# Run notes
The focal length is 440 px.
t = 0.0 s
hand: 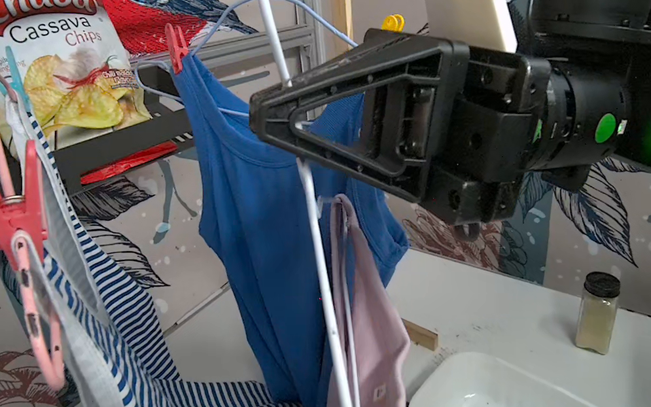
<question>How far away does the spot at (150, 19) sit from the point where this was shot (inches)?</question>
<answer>roughly 27.3 in</answer>
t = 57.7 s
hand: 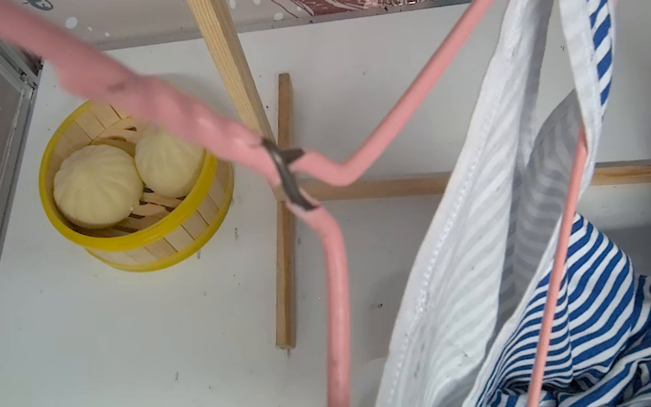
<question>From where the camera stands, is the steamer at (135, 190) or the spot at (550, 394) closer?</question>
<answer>the spot at (550, 394)</answer>
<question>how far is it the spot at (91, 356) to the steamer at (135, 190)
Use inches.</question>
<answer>roughly 5.7 in</answer>
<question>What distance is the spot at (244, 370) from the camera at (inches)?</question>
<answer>roughly 15.1 in</answer>
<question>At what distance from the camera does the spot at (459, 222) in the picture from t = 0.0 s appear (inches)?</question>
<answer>roughly 7.3 in</answer>
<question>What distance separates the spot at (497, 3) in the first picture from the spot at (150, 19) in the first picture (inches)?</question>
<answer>roughly 25.6 in</answer>
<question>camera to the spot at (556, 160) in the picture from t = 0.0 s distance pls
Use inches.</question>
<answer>roughly 8.7 in</answer>
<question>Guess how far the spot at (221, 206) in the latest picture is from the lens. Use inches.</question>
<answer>roughly 17.0 in</answer>
